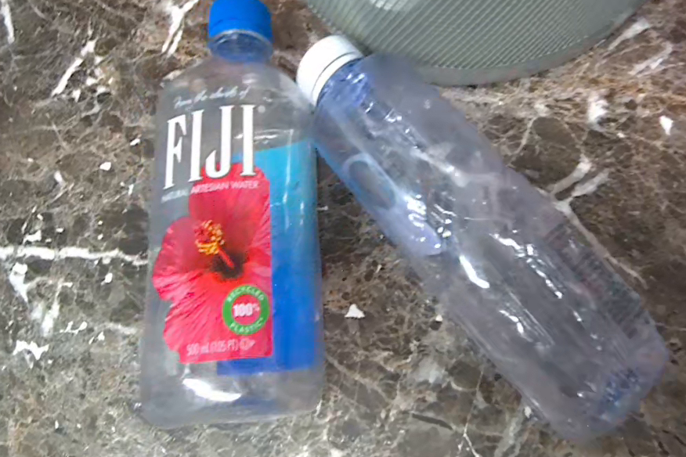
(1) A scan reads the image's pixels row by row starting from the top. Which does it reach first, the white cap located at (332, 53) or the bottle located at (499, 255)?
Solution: the white cap
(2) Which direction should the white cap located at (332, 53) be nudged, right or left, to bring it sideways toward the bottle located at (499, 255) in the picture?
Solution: right
